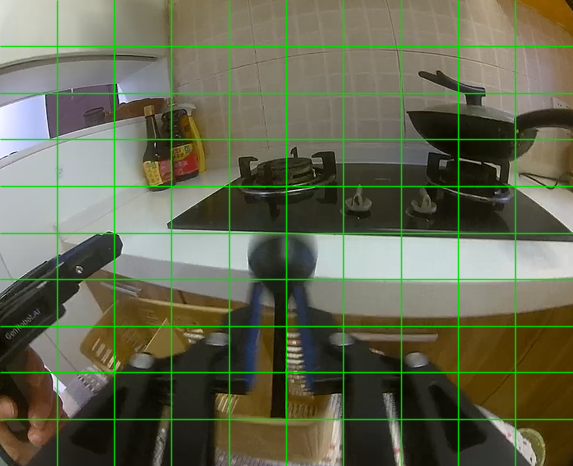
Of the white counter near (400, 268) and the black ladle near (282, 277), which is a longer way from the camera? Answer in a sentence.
Out of the white counter near (400, 268) and the black ladle near (282, 277), the one further from the camera is the white counter.

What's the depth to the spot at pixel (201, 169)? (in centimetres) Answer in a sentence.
The spot at pixel (201, 169) sits 86.0 cm from the camera.

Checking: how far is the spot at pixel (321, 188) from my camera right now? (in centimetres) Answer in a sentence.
Relative to the camera, the spot at pixel (321, 188) sits at a depth of 47.8 cm.

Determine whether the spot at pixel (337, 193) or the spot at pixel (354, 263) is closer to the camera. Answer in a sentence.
Looking at the spot at pixel (337, 193) and the spot at pixel (354, 263), the camera sits closer to the spot at pixel (354, 263).

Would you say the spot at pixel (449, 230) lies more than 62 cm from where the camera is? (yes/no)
No.

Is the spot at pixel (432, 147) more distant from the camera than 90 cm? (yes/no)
No.

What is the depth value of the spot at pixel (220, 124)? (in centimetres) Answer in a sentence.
The image puts the spot at pixel (220, 124) at a depth of 80.4 cm.

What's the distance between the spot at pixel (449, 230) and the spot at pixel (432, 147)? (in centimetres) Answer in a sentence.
Going straight from the spot at pixel (449, 230) to the spot at pixel (432, 147) covers 51.3 cm.

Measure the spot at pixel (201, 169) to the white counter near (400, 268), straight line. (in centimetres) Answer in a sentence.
In the real scene, the spot at pixel (201, 169) and the white counter near (400, 268) are separated by 81.1 cm, point to point.

